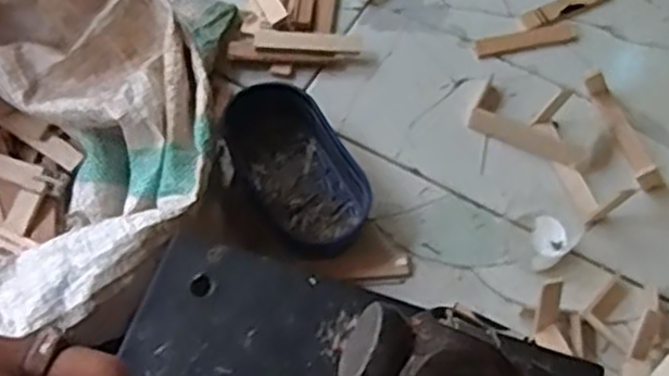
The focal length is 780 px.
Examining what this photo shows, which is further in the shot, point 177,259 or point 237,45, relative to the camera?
point 237,45

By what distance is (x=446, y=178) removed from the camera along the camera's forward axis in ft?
2.19

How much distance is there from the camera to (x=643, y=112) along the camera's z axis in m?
0.69

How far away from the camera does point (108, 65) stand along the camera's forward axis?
600mm

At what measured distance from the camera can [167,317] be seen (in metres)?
0.48

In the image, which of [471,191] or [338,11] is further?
[338,11]

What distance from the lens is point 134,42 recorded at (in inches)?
23.70

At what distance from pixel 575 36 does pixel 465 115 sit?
0.14 metres

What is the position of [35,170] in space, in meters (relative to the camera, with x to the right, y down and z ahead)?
(-0.241, -0.015, 0.638)

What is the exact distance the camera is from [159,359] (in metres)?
0.47

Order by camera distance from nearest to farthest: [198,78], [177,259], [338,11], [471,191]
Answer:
[177,259] → [198,78] → [471,191] → [338,11]

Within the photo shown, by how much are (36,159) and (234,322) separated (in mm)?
281

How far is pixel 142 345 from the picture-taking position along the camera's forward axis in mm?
474

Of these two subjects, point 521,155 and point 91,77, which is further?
point 521,155

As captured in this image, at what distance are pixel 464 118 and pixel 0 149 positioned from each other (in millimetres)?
396

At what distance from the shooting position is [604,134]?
2.231 ft

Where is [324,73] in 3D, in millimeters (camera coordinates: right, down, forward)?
(-9, -106, 712)

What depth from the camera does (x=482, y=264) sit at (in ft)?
2.08

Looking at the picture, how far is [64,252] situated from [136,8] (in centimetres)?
19.5

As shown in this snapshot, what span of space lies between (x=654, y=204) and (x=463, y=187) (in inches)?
6.30

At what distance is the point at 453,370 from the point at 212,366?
32.5cm

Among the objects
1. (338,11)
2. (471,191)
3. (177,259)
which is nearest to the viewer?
(177,259)

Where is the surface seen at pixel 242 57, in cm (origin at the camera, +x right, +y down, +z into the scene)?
(-8.4, -12.0, 71.0)
